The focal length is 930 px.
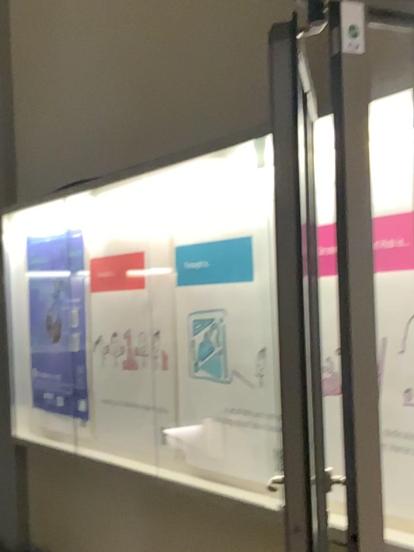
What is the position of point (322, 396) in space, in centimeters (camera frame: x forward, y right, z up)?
(237, 29, -30)

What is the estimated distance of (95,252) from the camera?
4938 millimetres

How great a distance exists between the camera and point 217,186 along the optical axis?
3.98 metres

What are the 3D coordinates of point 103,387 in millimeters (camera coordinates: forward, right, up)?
(4880, -543, -586)

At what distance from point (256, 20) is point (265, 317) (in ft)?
3.98

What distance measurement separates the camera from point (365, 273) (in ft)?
5.58

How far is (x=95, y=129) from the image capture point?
4.91m

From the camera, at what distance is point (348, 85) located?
5.96ft

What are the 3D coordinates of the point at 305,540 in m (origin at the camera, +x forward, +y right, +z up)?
(1.87, 0.20, -0.53)

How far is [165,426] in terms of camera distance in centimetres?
438

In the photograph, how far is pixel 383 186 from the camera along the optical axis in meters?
2.99

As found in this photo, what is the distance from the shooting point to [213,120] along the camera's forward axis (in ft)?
13.2

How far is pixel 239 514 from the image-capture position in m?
3.87
